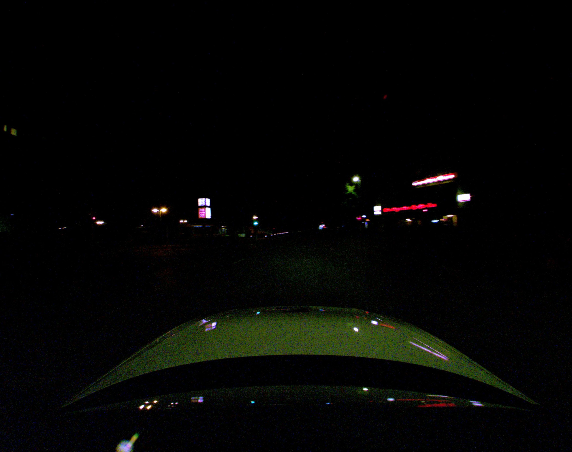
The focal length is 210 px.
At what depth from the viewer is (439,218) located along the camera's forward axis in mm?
28198

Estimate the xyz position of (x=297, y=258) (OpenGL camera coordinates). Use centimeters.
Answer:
(40, -170, -1097)

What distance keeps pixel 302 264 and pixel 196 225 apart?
42.9 metres

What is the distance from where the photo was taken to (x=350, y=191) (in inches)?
1219

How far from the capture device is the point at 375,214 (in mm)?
39534

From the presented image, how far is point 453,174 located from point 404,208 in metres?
6.91

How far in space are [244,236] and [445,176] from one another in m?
33.0

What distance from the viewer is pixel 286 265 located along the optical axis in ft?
29.0

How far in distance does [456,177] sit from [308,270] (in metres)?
25.9

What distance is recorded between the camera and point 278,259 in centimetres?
1069

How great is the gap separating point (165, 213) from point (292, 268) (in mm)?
21012

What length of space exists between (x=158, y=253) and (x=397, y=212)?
29.2 meters

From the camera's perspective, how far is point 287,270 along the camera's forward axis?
7.85 meters

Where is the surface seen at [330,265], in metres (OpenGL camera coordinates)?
(1.69, -1.64, -8.83)

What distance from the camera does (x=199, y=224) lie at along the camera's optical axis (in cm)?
4660

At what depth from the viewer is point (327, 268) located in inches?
314

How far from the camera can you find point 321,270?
25.2 ft

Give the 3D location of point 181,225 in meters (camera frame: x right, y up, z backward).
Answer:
(-23.06, -0.22, -45.59)
